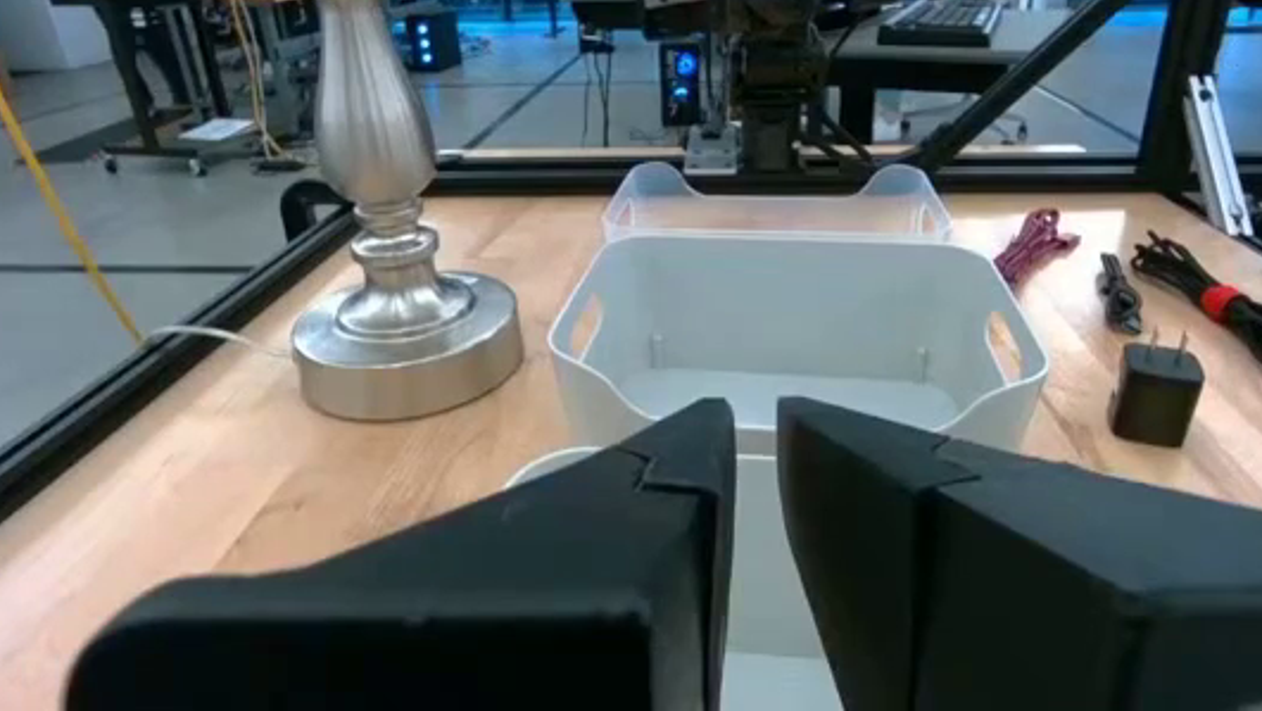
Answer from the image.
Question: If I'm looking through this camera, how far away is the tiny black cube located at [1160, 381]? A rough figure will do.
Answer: 36 cm.

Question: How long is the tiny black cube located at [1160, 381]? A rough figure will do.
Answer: 5 cm.

